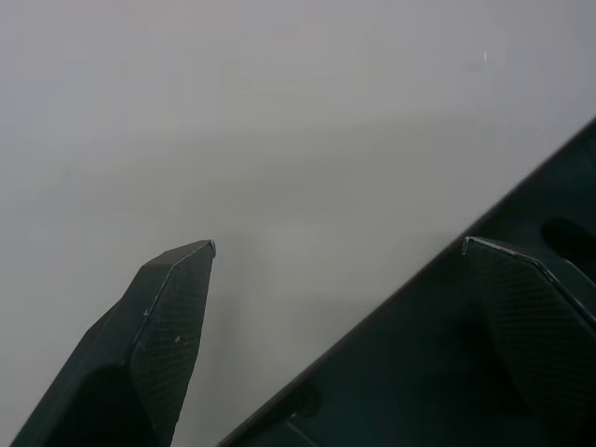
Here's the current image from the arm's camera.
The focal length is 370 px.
less depth (the spot at pixel (164, 373) vs the spot at pixel (306, 301)): The spot at pixel (164, 373).
range to the spot at pixel (412, 251): 10.8 centimetres.
the spot at pixel (509, 358)/the spot at pixel (259, 399) closer to camera: The spot at pixel (509, 358).
